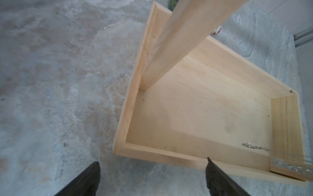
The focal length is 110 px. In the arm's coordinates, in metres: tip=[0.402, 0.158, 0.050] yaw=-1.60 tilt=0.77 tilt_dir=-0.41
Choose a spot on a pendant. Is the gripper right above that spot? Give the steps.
Pendant: at (250, 145)
Where the gripper would land: (141, 157)
Offset right in the picture ≈ 0.198 m
Offset up in the picture ≈ 0.007 m
Picture right, in the arm's axes = (cos(yaw), sin(yaw)) = (cos(-1.60), sin(-1.60)) = (-0.029, -1.000)
Picture up, in the arm's axes = (-sin(yaw), cos(yaw)) = (1.000, -0.029)
Move = offset right · picture right + offset up · picture up = 0.198 · (-0.029, -1.000) + 0.007 · (1.000, -0.029) = (0.001, -0.198) m
Goal = tip + move = (0.402, 0.158) + (0.001, -0.198) = (0.403, -0.040) m
Length of the move = √(0.001² + (-0.198)²) = 0.198 m
Lined up (within 0.02 m)? 0.198 ≥ 0.02, so no
